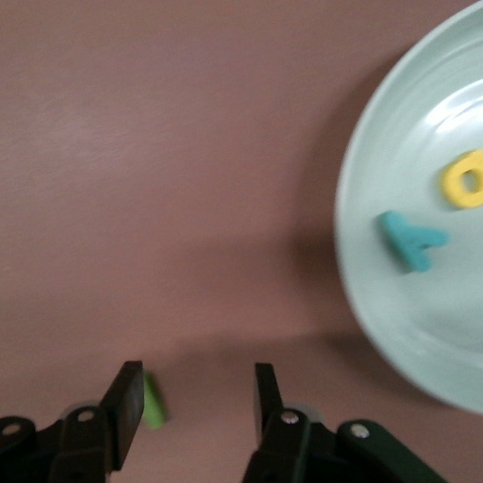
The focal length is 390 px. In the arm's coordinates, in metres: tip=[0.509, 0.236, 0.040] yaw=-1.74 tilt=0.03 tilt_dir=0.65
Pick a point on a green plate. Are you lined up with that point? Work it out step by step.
Green plate: at (459, 326)
Where the gripper would land: (207, 345)
Gap right in the picture ≈ 0.134 m
Gap up in the picture ≈ 0.011 m
Picture right, in the arm's axes = (cos(yaw), sin(yaw)) = (cos(-1.74), sin(-1.74)) = (-0.168, -0.986)
Picture up, in the arm's axes = (-sin(yaw), cos(yaw)) = (0.986, -0.168)
Move = gap right · picture right + gap up · picture up = 0.134 · (-0.168, -0.986) + 0.011 · (0.986, -0.168) = (-0.012, -0.134) m
New position = tip + move = (0.509, 0.236) + (-0.012, -0.134) = (0.497, 0.102) m
Length of the move = √((-0.012)² + (-0.134)²) = 0.135 m
Lined up (within 0.02 m)? 0.135 ≥ 0.02, so no
